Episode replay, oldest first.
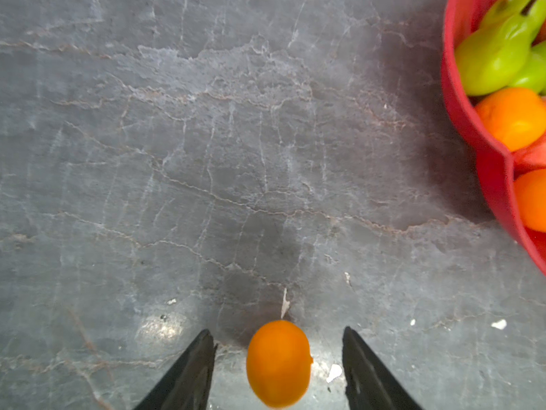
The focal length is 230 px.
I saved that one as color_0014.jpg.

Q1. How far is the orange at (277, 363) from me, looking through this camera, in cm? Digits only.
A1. 9.7

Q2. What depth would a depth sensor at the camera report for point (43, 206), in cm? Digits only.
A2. 11.5

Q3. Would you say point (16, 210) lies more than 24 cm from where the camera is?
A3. Nope.

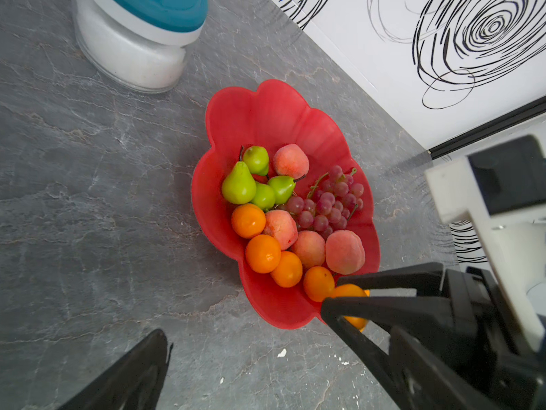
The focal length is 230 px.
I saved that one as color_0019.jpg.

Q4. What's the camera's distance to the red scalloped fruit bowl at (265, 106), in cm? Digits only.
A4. 26.1

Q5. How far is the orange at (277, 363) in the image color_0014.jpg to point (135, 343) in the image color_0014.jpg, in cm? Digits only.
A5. 7.4

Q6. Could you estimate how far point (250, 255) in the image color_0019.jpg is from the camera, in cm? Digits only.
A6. 20.0

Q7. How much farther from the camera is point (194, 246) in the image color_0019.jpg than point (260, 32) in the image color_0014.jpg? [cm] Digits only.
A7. 7.1

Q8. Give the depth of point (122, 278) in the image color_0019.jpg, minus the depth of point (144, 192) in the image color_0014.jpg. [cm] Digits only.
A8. 4.7

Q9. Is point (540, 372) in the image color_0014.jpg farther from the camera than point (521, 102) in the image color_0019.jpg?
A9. Nope.

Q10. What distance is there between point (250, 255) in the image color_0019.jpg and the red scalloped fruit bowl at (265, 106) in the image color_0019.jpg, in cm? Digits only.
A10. 15.8

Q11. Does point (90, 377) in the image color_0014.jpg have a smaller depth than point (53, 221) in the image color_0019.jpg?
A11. Yep.

